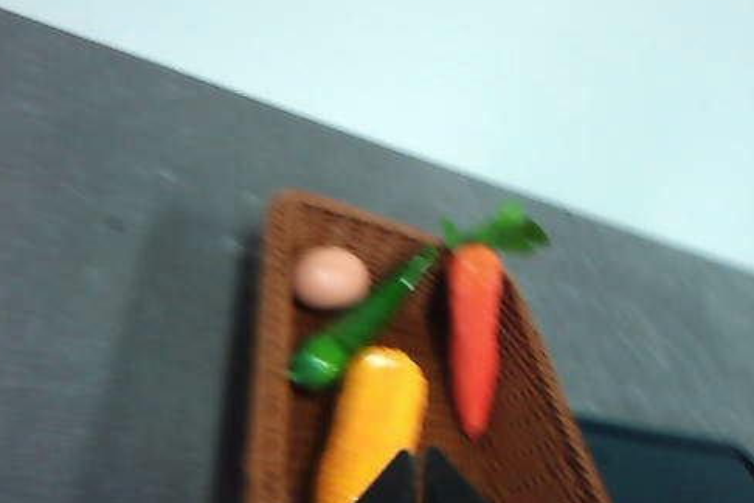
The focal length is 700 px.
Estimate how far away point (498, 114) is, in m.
0.82
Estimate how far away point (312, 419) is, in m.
0.41
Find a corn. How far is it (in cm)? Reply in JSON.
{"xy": [366, 430], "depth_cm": 35.6}
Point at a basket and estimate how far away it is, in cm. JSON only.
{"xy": [540, 463], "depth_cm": 41.8}
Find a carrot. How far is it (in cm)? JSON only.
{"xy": [473, 333], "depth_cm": 48.0}
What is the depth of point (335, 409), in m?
0.38
